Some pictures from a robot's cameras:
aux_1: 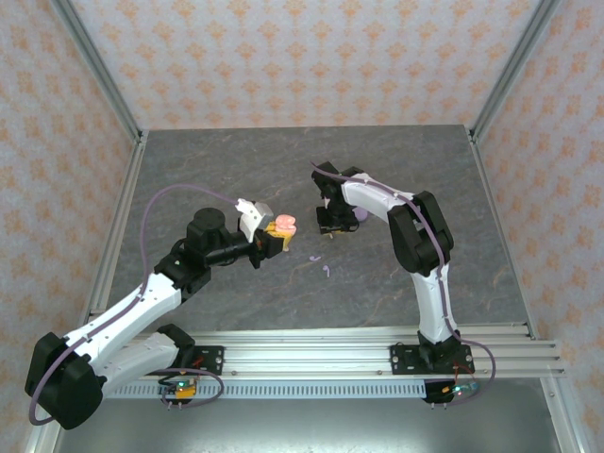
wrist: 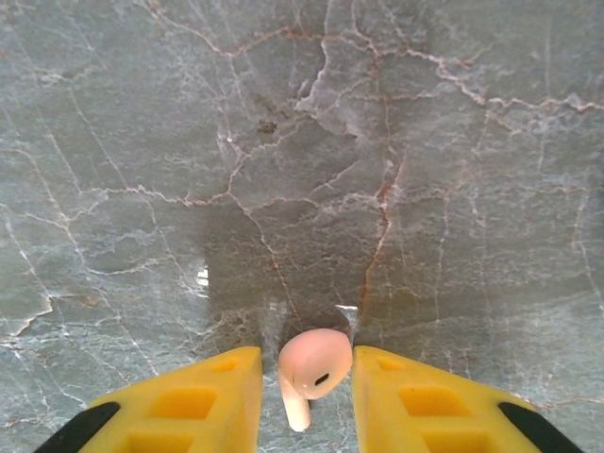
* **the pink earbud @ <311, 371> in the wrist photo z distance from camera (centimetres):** 9
